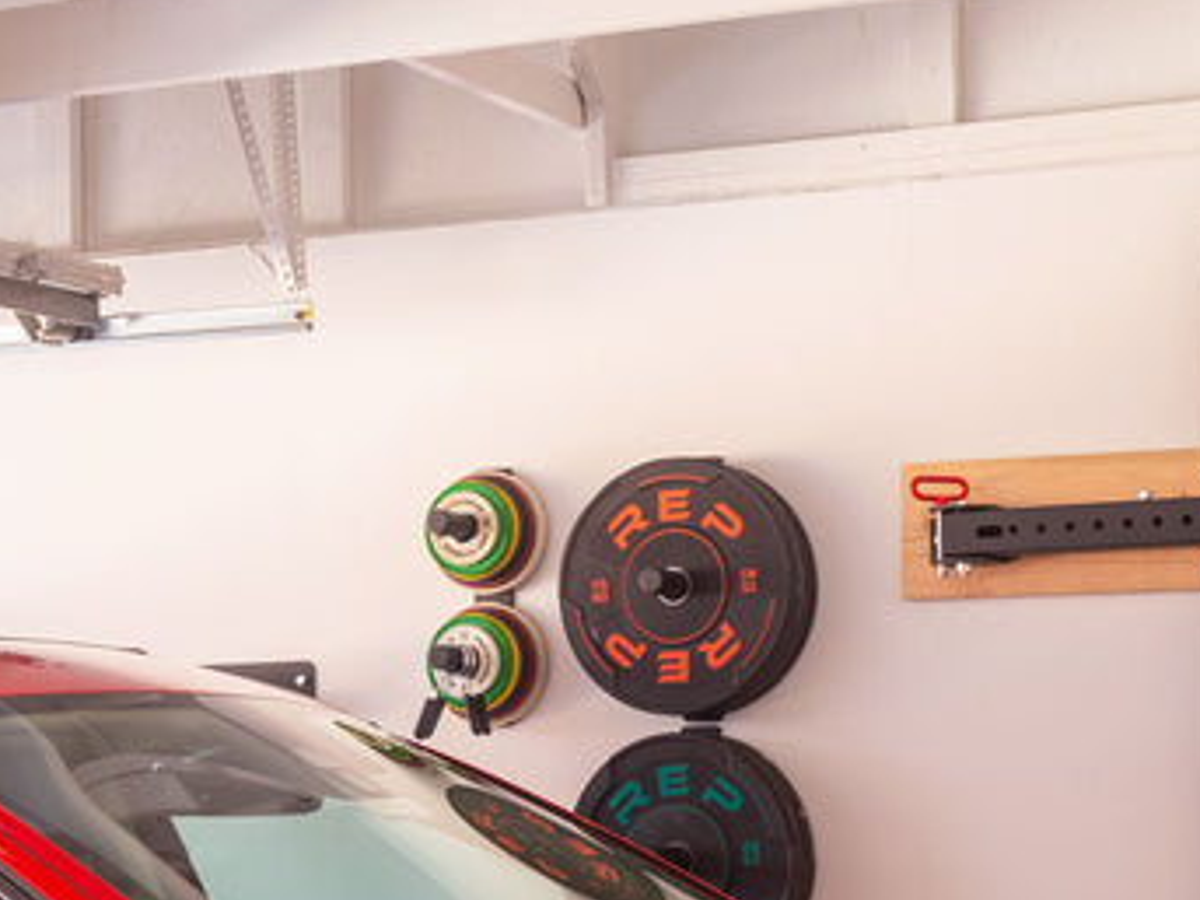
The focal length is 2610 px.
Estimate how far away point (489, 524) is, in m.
5.090
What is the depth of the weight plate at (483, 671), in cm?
508.6
